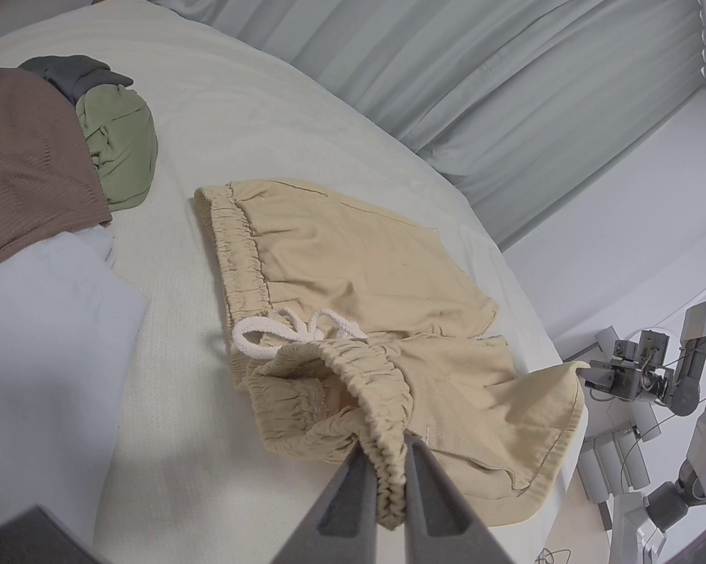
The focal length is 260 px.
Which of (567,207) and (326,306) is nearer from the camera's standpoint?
(326,306)

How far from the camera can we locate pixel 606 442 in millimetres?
1215

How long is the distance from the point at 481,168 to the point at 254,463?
66.93 inches

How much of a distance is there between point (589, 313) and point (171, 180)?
2.61m

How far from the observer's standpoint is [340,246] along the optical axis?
0.792 feet

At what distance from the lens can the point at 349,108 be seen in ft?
3.14

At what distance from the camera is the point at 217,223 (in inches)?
7.27

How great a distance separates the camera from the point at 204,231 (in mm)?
200

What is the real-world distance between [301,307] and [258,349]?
0.06m

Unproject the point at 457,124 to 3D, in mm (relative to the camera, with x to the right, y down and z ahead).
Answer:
(528, -857, 1189)

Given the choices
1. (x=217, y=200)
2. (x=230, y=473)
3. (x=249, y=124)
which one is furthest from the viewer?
(x=249, y=124)

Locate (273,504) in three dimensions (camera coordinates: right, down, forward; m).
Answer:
(-0.048, 0.121, 0.109)

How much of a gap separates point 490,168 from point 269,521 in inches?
69.55

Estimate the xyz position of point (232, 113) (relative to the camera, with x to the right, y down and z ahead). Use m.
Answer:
(-0.183, -0.251, 0.334)

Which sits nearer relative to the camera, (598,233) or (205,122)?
(205,122)

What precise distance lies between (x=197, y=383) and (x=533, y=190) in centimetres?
211.4

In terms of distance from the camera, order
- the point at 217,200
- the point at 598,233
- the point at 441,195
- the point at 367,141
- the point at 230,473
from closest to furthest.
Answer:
the point at 230,473
the point at 217,200
the point at 367,141
the point at 441,195
the point at 598,233

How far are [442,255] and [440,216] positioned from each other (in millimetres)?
269

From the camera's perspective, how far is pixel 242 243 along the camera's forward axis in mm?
188

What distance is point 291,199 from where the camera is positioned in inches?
10.22

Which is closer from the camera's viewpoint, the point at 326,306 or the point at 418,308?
the point at 326,306

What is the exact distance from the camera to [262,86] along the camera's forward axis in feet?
1.61

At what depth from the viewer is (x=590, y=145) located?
47.83 inches
